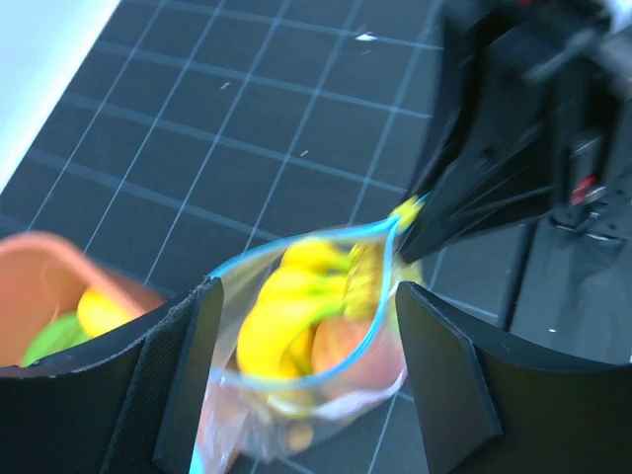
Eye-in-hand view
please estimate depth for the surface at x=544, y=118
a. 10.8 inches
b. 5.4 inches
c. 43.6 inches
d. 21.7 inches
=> b.
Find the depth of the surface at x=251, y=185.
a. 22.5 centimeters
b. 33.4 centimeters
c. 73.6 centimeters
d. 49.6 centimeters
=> d.
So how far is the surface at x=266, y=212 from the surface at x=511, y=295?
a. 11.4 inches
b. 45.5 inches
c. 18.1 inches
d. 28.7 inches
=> a.
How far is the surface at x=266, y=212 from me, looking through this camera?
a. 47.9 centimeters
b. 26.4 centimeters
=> a.
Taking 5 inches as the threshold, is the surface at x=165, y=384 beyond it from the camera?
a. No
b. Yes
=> a.
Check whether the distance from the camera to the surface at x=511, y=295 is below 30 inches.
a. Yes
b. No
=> a.
